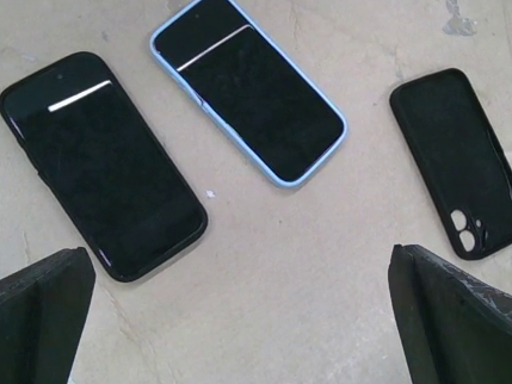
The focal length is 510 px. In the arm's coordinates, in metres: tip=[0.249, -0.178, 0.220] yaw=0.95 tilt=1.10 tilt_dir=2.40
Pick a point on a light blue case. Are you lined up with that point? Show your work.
Light blue case: at (171, 70)
Going straight down, the gripper lands at: (182, 285)
Error right in the image ~ -0.015 m
Error up in the image ~ 0.149 m
Image right, in the arm's axes = (cos(yaw), sin(yaw)) = (cos(0.95), sin(0.95)) = (0.582, 0.813)
Image up, in the arm's axes = (-sin(yaw), cos(yaw)) = (-0.813, 0.582)
Move = error right * image right + error up * image up = -0.015 * (0.582, 0.813) + 0.149 * (-0.813, 0.582) = (-0.130, 0.075) m
Goal = tip + move = (0.249, -0.178) + (-0.130, 0.075) = (0.119, -0.103) m
Distance to move = sqrt((-0.130)**2 + 0.075**2) = 0.150 m
Lined up (within 0.02 m)? 0.150 >= 0.02, so no
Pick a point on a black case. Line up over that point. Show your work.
Black case: at (445, 127)
Going straight down, the gripper lands at: (182, 285)
Error right in the image ~ 0.207 m
Error up in the image ~ 0.128 m
Image right, in the arm's axes = (cos(yaw), sin(yaw)) = (cos(0.95), sin(0.95)) = (0.582, 0.813)
Image up, in the arm's axes = (-sin(yaw), cos(yaw)) = (-0.813, 0.582)
Move = error right * image right + error up * image up = 0.207 * (0.582, 0.813) + 0.128 * (-0.813, 0.582) = (0.016, 0.243) m
Goal = tip + move = (0.249, -0.178) + (0.016, 0.243) = (0.265, 0.065) m
Distance to move = sqrt(0.016**2 + 0.243**2) = 0.244 m
Lined up to begin with (within 0.02 m)? 0.244 >= 0.02, so no
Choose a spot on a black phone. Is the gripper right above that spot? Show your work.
Black phone: at (104, 166)
Going straight down, the gripper lands at: (182, 285)
Error right in the image ~ -0.055 m
Error up in the image ~ 0.076 m
Image right, in the arm's axes = (cos(yaw), sin(yaw)) = (cos(0.95), sin(0.95)) = (0.582, 0.813)
Image up, in the arm's axes = (-sin(yaw), cos(yaw)) = (-0.813, 0.582)
Move = error right * image right + error up * image up = -0.055 * (0.582, 0.813) + 0.076 * (-0.813, 0.582) = (-0.094, 0.000) m
Goal = tip + move = (0.249, -0.178) + (-0.094, 0.000) = (0.155, -0.178) m
Distance to move = sqrt((-0.094)**2 + 0.000**2) = 0.094 m
Lined up (within 0.02 m)? 0.094 >= 0.02, so no
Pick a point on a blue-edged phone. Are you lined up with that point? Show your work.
Blue-edged phone: at (221, 57)
Going straight down, the gripper lands at: (182, 285)
Error right in the image ~ 0.020 m
Error up in the image ~ 0.162 m
Image right, in the arm's axes = (cos(yaw), sin(yaw)) = (cos(0.95), sin(0.95)) = (0.582, 0.813)
Image up, in the arm's axes = (-sin(yaw), cos(yaw)) = (-0.813, 0.582)
Move = error right * image right + error up * image up = 0.020 * (0.582, 0.813) + 0.162 * (-0.813, 0.582) = (-0.120, 0.111) m
Goal = tip + move = (0.249, -0.178) + (-0.120, 0.111) = (0.129, -0.067) m
Distance to move = sqrt((-0.120)**2 + 0.111**2) = 0.163 m
Lined up (within 0.02 m)? 0.163 >= 0.02, so no
